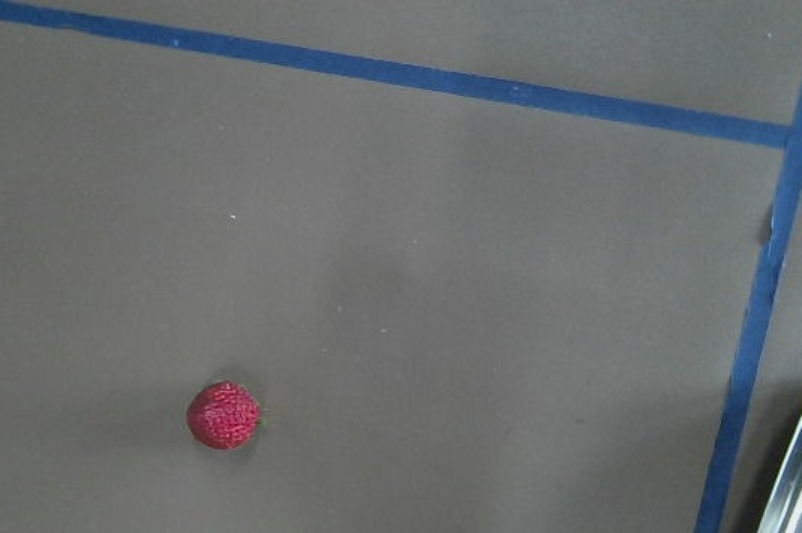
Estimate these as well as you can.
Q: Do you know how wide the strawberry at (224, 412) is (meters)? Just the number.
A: 0.030
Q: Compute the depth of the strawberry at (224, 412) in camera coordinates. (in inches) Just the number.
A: 12.1
